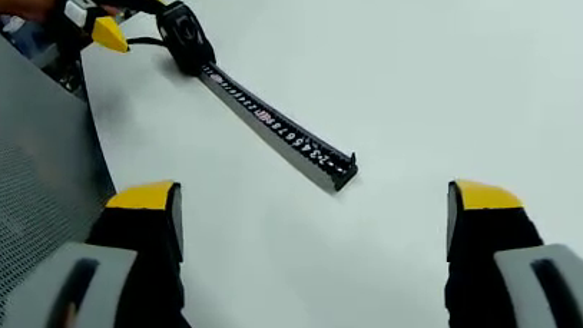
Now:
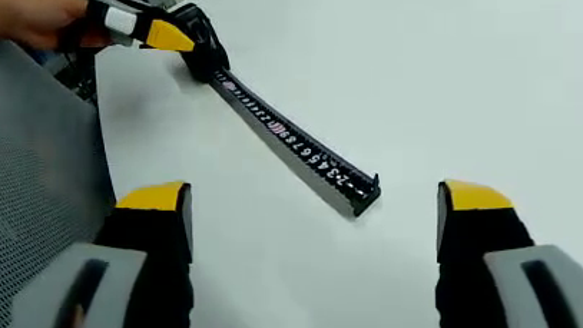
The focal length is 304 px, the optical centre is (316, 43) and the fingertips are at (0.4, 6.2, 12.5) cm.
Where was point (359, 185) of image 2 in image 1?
[339, 164]
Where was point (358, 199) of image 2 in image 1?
[338, 175]
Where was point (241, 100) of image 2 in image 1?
[228, 92]
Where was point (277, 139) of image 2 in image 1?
[264, 126]
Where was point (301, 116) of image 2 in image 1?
[286, 106]
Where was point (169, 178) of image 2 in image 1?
[159, 176]
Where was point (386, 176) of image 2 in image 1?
[363, 157]
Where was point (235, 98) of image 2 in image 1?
[223, 89]
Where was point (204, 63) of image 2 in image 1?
[192, 58]
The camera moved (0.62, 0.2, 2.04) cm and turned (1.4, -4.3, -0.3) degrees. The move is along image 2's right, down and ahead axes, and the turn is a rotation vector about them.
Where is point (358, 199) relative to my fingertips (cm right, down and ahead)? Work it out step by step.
In image 1: (338, 175)
Lens distortion: noticeable, but triangulation still works here
Without the rotation = (338, 175) rotated by (-1.4, 4.3, 0.3) degrees = (361, 185)
Shift in y = 185 − 199 = -14 px
Pixels from centre = 185 − 43 = 142 px
Depth = (focal length × move down − pixels from centre × move ahead) / shift = (304 × 0.2 − 142 × 2.04) / (-14) = (60.8 − 289.68) / (-14) = -228.88 / (-14) = 16.3 cm
Right of the camera ≈ 2.5 cm
Down from the camera ≈ 9.3 cm
From the fingertips = (right, down, depth) − fingertips = (2.5, 9.3, 16.3) − (0.4, 6.2, 12.5) = (2.1, 3.1, 3.8) cm
Would the fingertips close on that exact spot? no
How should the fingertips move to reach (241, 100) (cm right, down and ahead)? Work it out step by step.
In image 1: (228, 92)
Lens distortion: too large to triangulate
Depth ≈ 28.7 cm
Right of the camera ≈ -7.4 cm
Down from the camera ≈ 5.7 cm
From the fingertips = (right, down, depth) − fingertips = (-7.4, 5.7, 28.7) − (0.4, 6.2, 12.5) = (-7.8, -0.5, 16.2) cm
Would the fingertips close on that exact spot? no
